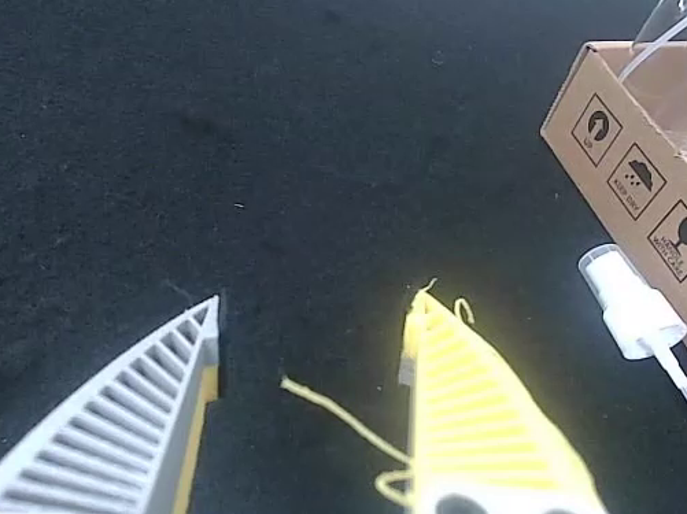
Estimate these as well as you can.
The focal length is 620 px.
| the spot at x=535, y=387 distance to camera (cm) | 24 |
| point-to-point distance the spot at x=77, y=372–the spot at x=431, y=213 (cm) | 16 |
| the spot at x=431, y=213 z distance from camera (cm) | 29 |
